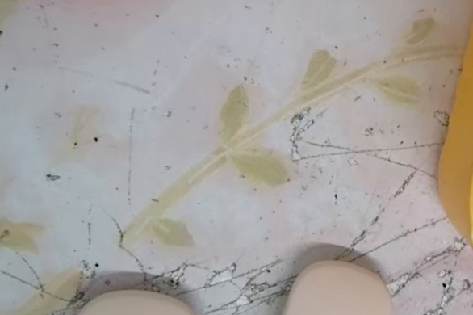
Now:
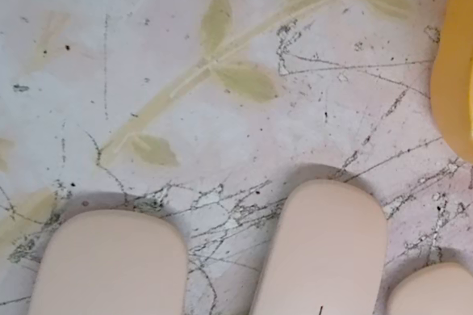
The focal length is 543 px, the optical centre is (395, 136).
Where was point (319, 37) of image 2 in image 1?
[331, 124]
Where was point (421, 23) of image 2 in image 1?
[431, 108]
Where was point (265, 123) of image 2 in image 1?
[277, 206]
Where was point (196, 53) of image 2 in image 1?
[214, 142]
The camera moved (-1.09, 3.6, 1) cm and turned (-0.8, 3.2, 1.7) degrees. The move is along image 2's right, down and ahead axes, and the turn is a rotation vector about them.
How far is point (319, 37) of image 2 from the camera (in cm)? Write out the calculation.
Same point in image 1: (331, 124)
Lens distortion: small, but non-square pixels can throw off triangulation
Estimated depth ~ 26.0 cm
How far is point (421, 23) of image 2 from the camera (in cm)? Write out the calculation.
Same point in image 1: (431, 108)
Lens distortion: small, but non-square pixels can throw off triangulation
Estimated depth ~ 27.8 cm
